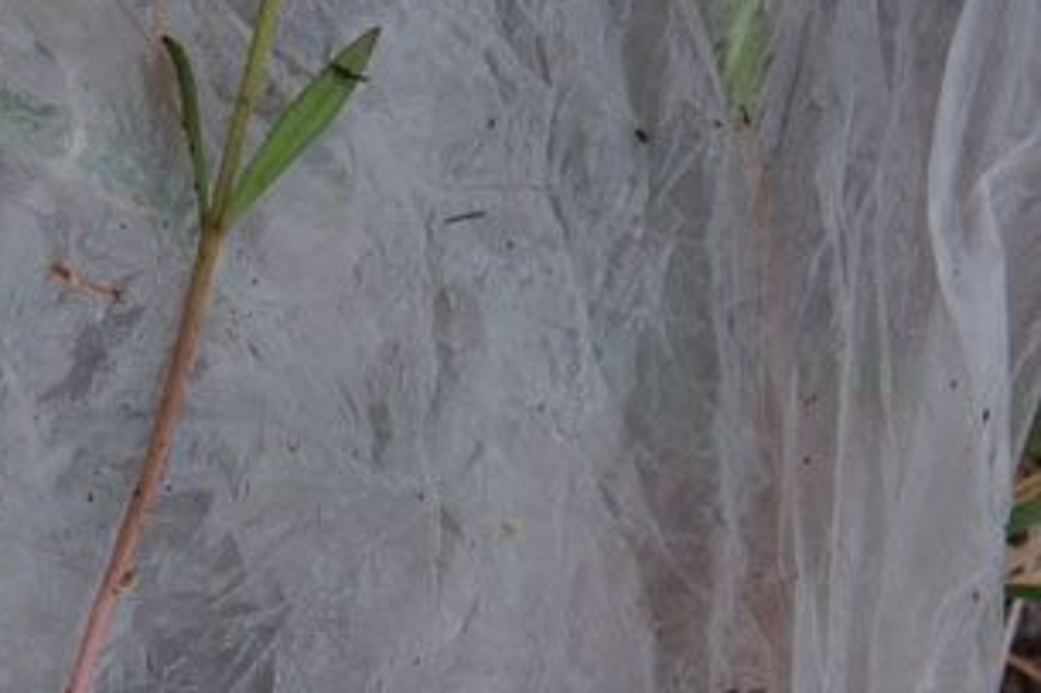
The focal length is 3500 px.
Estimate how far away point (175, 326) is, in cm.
25.7
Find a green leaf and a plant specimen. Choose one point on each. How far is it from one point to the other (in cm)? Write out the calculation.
Green leaf: at (302, 124), depth ≈ 24.8 cm
Plant specimen: at (230, 192), depth ≈ 25.1 cm
Gap across the image ≈ 0.7 cm
Depth gap = 25.1 - 24.8 = 0.3 cm
Total distance = sqrt(gap across the image^2 + depth gap^2) = sqrt(0.7^2 + 0.3^2) = 0.8 cm
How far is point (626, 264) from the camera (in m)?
0.26
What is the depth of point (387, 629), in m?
0.26
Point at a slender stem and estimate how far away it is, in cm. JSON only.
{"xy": [93, 646], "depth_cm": 25.4}
